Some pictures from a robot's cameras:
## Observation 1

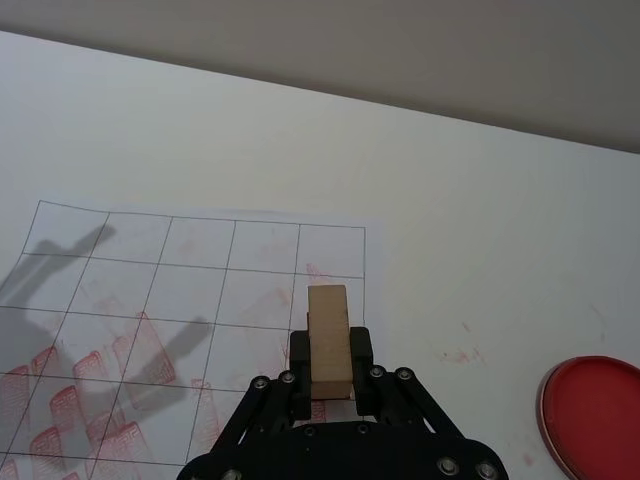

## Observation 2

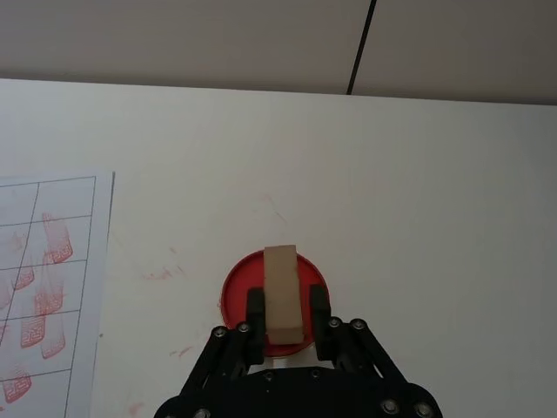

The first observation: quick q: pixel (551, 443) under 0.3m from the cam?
Yes
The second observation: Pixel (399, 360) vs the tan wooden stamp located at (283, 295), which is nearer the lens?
The tan wooden stamp located at (283, 295)
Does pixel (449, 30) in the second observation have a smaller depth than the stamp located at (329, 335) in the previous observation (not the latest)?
No
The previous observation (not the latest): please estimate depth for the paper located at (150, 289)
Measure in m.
0.226m
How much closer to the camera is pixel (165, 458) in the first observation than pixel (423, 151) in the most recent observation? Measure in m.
0.109m
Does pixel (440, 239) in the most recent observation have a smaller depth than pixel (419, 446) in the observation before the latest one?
No
